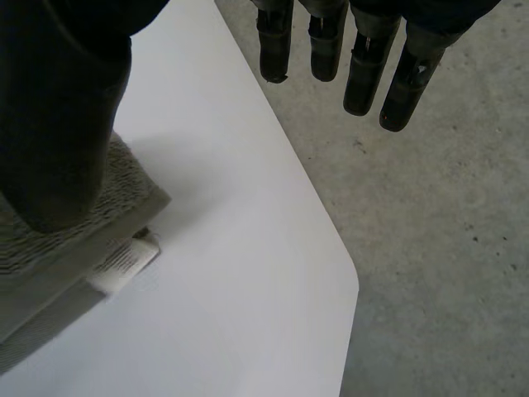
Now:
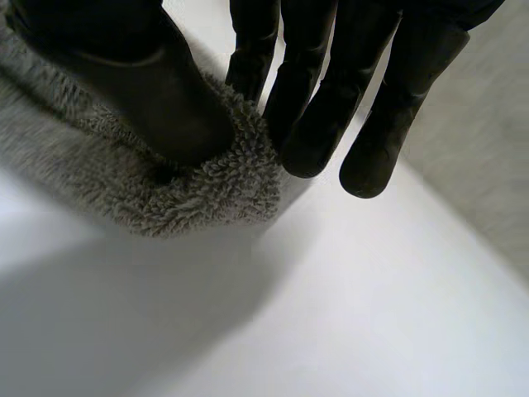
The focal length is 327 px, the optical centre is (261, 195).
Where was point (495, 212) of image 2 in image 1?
[331, 163]
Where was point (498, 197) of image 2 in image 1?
[337, 150]
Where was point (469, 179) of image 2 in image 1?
[318, 127]
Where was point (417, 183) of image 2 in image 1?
[269, 118]
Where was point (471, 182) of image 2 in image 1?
[319, 130]
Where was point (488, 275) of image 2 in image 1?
[304, 219]
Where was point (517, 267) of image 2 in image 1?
[336, 217]
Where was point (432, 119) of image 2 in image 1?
[300, 55]
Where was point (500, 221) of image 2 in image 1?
[333, 173]
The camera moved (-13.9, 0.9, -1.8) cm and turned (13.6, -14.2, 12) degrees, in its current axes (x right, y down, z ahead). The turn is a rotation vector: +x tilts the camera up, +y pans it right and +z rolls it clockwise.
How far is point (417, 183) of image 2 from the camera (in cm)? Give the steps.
Same point in image 1: (269, 118)
Lens distortion: small
With the camera's turn undone = (269, 118) rotated by (-13.6, 14.2, -12) degrees = (342, 187)
Shift in x = 342 − 417 = -75 px
Pixels from centre = 342 − 261 = 81 px
Depth = (focal length × move right − pixels from centre × move ahead) ÷ shift = (327 × (-13.9) − 81 × (-1.8)) ÷ (-75) = (-4545.3 − (-145.8)) ÷ (-75) = -4399.5 ÷ (-75) = 58.7 cm
